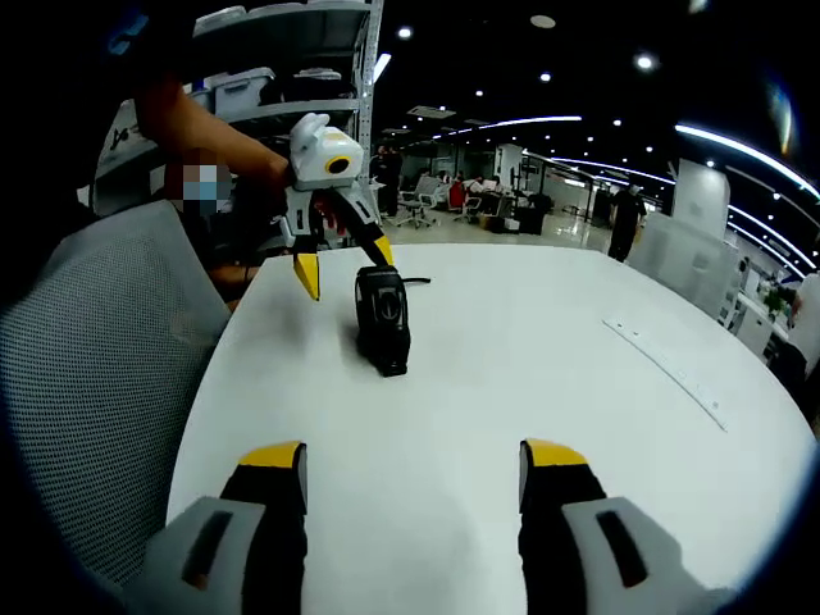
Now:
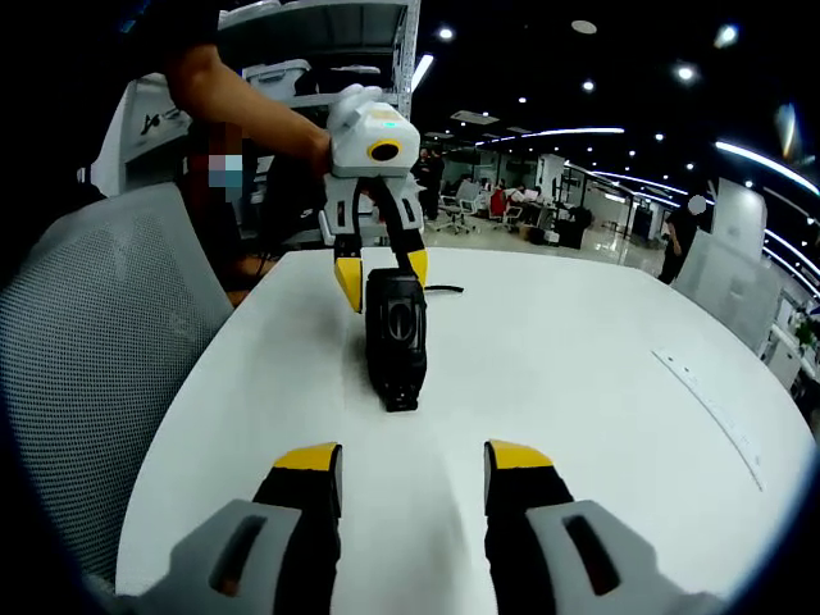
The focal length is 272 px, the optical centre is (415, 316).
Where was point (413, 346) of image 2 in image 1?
[399, 324]
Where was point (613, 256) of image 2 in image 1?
[574, 240]
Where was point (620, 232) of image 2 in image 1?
[581, 215]
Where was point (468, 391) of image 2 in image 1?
[445, 358]
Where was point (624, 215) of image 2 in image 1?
[584, 199]
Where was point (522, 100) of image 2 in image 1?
[478, 93]
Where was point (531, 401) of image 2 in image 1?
[496, 362]
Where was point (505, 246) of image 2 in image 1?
[466, 237]
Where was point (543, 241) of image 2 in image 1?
[504, 229]
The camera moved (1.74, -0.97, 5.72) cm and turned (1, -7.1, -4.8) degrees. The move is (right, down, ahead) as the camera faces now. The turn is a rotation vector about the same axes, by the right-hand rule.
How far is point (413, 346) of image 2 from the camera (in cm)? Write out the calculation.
Match in image 1: (399, 324)
Lens distortion: small
With the camera's turn undone = (399, 324) rotated by (-1, 7.1, 4.8) degrees = (432, 329)
Shift in x = 432 − 413 = 19 px
Pixels from centre = 432 − 415 = 17 px
Depth = (focal length × move right − pixels from centre × move ahead) / shift = (272 × 1.74 − 17 × 5.72) / 19 = (473.28 − 97.24) / 19 = 376.04 / 19 = 19.8 cm
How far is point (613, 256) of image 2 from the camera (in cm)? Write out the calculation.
Match in image 1: (574, 240)
Lens distortion: too large to triangulate
Depth by eye ≈ 367.2 cm
